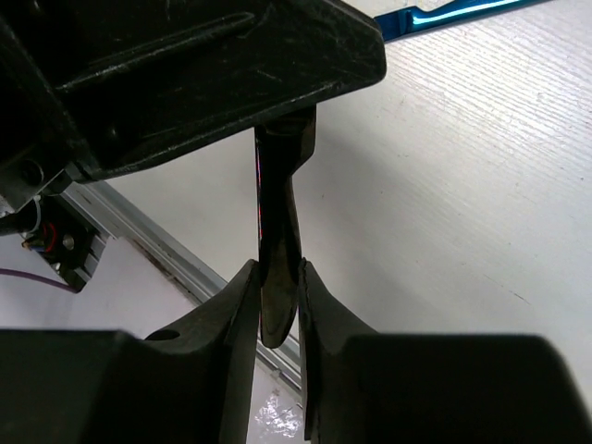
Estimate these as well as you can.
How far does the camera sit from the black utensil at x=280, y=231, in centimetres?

13.4

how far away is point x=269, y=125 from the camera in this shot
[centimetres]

11.1

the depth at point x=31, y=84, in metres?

0.080

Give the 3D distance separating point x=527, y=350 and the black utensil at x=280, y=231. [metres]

0.105

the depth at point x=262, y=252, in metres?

0.138

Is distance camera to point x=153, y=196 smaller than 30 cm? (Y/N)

N

